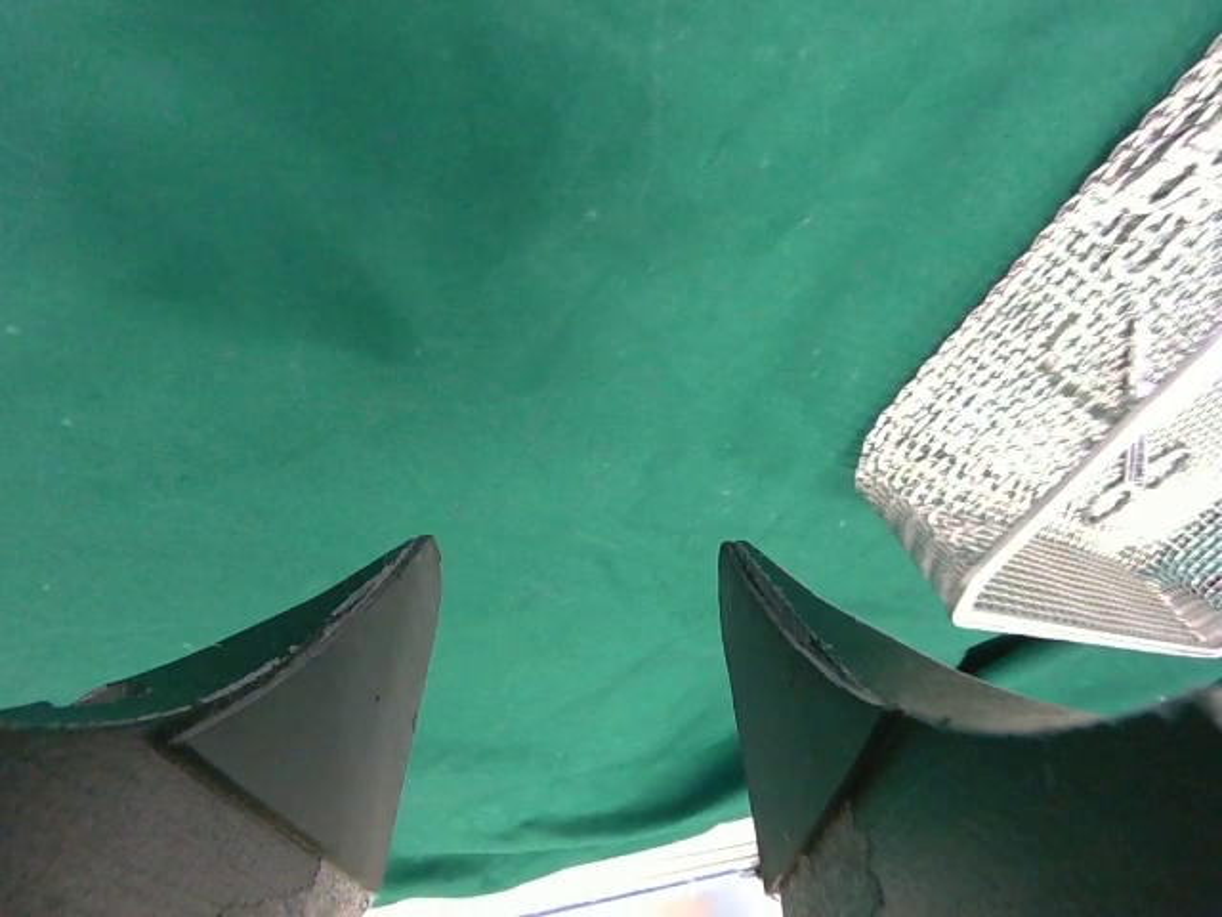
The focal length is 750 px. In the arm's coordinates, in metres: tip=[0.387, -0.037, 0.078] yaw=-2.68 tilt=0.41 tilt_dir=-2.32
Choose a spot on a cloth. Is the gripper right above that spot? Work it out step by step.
Cloth: at (558, 287)
Spot straight below the gripper: (498, 381)
Offset right in the image: about 0.016 m
Offset up in the image: about 0.024 m
Image right, in the arm's axes = (cos(yaw), sin(yaw)) = (cos(-2.68), sin(-2.68)) = (-0.895, -0.445)
Image up, in the arm's axes = (-sin(yaw), cos(yaw)) = (0.445, -0.895)
Move = offset right * image right + offset up * image up = 0.016 * (-0.895, -0.445) + 0.024 * (0.445, -0.895) = (-0.004, -0.029) m
New position = tip + move = (0.387, -0.037) + (-0.004, -0.029) = (0.383, -0.066) m
Distance to move = sqrt((-0.004)^2 + (-0.029)^2) = 0.029 m
Lined up (within 0.02 m)? 0.029 >= 0.02, so no
